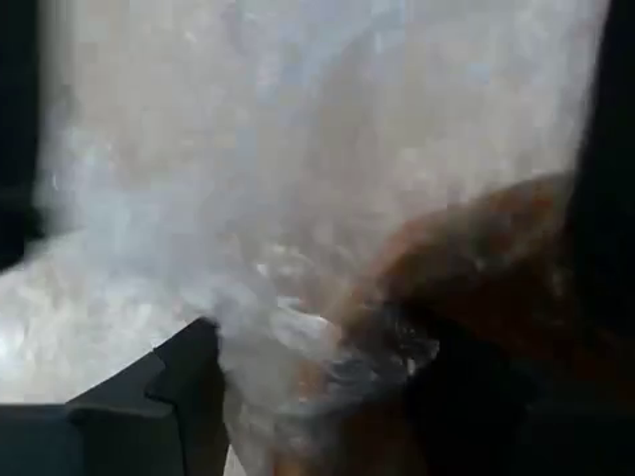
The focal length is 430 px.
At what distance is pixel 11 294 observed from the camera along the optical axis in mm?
146

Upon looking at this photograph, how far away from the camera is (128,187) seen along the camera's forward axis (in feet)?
0.503

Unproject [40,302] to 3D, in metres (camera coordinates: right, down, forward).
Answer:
(-0.101, 0.023, 0.146)

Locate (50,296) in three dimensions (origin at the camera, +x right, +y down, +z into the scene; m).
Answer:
(-0.097, 0.021, 0.147)

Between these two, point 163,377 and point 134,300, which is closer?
point 163,377

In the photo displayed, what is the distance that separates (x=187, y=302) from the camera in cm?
15.0

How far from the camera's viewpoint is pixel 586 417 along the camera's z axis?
0.051 metres

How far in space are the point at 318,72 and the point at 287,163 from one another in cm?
3.8

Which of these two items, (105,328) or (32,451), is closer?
(32,451)

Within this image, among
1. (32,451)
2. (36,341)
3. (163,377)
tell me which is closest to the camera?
(32,451)

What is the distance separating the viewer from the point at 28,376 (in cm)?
14.3

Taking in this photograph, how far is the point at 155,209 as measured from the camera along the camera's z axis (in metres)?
0.153

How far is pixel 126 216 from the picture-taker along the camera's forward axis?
0.499 ft

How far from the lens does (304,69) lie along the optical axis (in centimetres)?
16.1

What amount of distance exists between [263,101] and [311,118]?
19 mm

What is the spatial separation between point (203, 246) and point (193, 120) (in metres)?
0.048

